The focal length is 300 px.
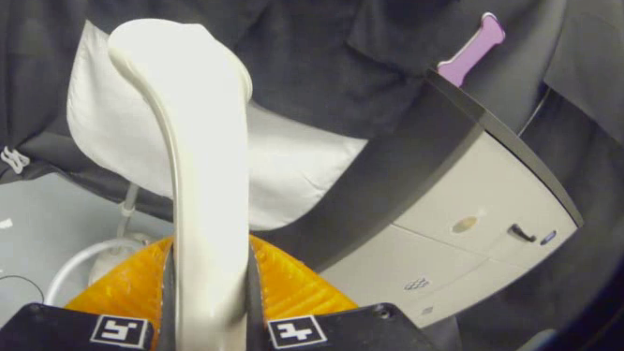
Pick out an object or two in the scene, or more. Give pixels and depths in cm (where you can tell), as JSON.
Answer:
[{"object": "floor", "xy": [2, 237], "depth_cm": 67.8}, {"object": "white form", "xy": [283, 163], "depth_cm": 31.6}, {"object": "pale hose", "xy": [77, 261]}, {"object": "garment steamer", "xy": [197, 152], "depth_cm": 12.2}]

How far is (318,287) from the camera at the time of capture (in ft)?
0.353

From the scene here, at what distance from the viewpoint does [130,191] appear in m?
0.530

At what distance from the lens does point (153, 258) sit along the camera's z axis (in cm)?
11.0

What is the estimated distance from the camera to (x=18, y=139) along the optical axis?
743 millimetres

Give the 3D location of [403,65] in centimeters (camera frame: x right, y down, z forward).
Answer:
(9.7, -11.5, 27.0)

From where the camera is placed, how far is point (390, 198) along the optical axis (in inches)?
13.08

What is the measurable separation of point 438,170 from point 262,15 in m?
0.232

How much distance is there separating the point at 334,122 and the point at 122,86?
0.694 feet

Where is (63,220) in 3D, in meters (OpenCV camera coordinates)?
(-0.970, 0.275, 0.918)

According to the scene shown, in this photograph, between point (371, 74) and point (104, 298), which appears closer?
point (104, 298)

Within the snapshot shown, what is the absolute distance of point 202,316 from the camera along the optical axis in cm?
9.9

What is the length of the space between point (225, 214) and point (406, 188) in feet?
0.777

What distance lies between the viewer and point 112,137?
10.50 inches

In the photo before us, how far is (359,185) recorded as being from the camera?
38.6 cm

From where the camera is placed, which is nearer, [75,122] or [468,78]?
[75,122]
